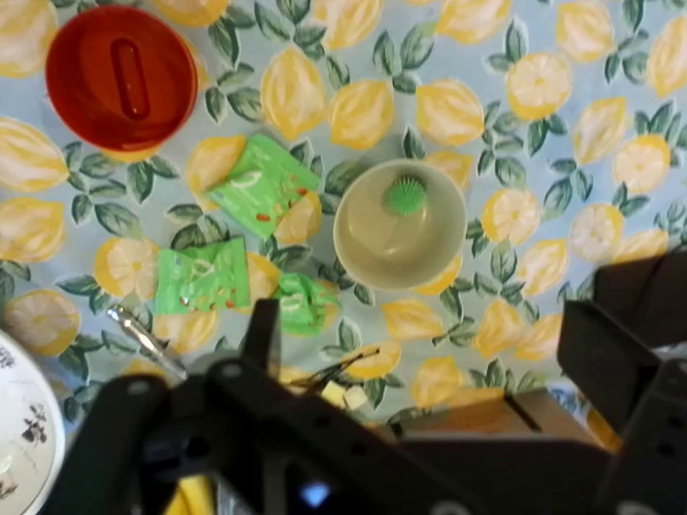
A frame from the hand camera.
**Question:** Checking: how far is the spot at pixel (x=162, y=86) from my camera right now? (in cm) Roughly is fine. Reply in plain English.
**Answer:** It's about 50 cm away.

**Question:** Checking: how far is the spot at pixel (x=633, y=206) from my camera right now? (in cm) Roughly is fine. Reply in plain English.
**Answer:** It's about 68 cm away.

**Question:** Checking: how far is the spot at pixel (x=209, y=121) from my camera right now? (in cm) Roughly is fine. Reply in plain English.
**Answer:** It's about 53 cm away.

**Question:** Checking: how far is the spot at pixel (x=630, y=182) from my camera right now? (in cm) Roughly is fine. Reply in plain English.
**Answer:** It's about 67 cm away.

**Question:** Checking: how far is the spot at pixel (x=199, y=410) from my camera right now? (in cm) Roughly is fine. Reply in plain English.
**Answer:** It's about 11 cm away.

